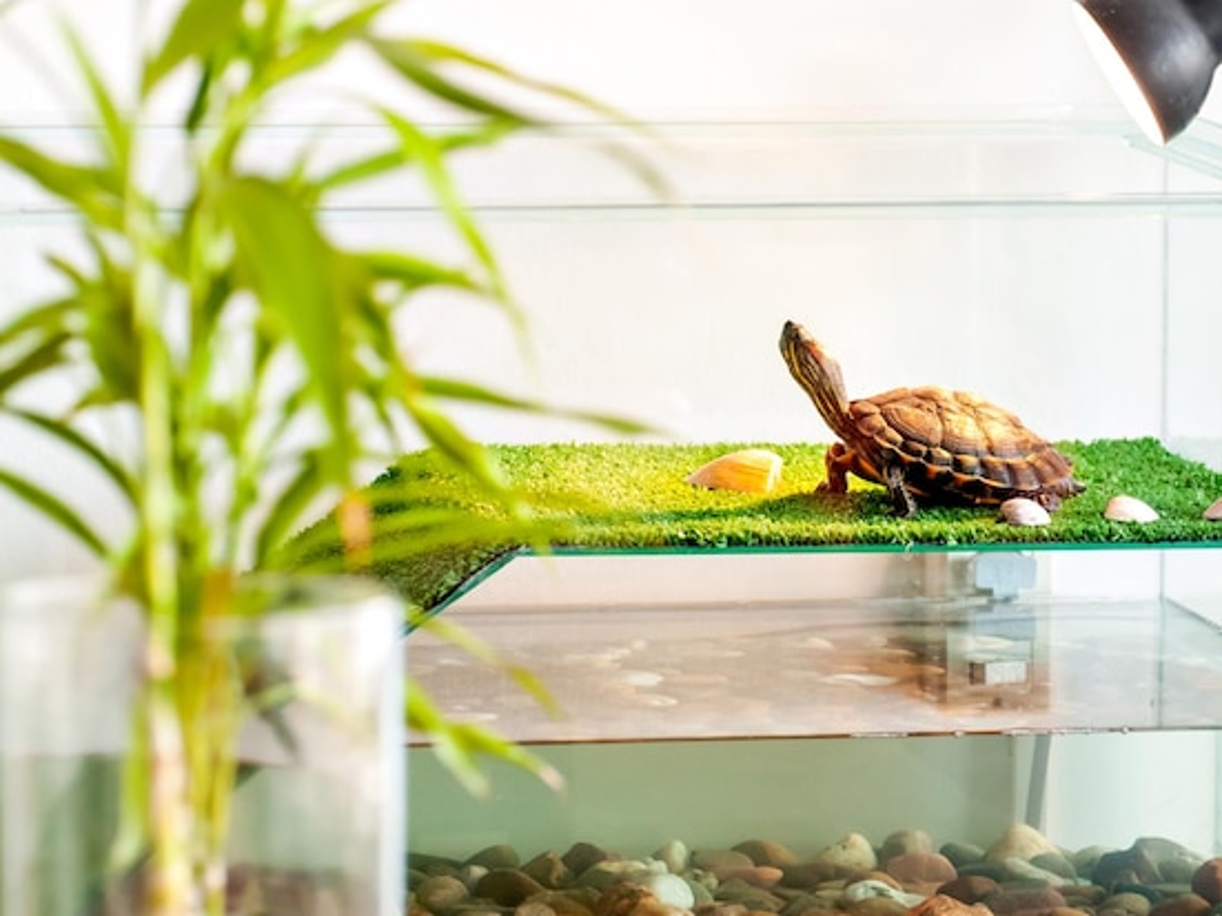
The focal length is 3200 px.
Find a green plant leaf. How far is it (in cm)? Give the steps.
Pixel: (300, 296)
Opposite edges: (256, 178), (349, 482)
Apparent span = sqrt((349 - 256)^2 + (482 - 178)^2) = 318 px
Real span ≈ 10.3 cm
Distance from the camera = focal length * real span / apparent span = 3200 * 10.3 / 318 = 103.6 cm
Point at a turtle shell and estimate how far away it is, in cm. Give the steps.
Pixel: (954, 449)
Opposite edges: (848, 420), (1083, 486)
Apparent span = sqrt((1083 - 848)^2 + (486 - 420)^2) = 244 px
Real span ≈ 11.7 cm
Distance from the camera = focal length * real span / apparent span = 3200 * 11.7 / 244 = 153.4 cm
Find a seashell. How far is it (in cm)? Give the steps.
Pixel: (739, 471)
Opposite edges: (686, 477), (779, 466)
Apparent span = sqrt((779 - 686)^2 + (477 - 466)^2) = 94 px
Real span ≈ 4.5 cm
Distance from the camera = focal length * real span / apparent span = 3200 * 4.5 / 94 = 153.2 cm
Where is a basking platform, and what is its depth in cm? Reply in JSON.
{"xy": [795, 506], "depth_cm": 151.5}
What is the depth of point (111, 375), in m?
1.111
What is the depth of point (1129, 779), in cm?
146.2
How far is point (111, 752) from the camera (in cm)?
109.7
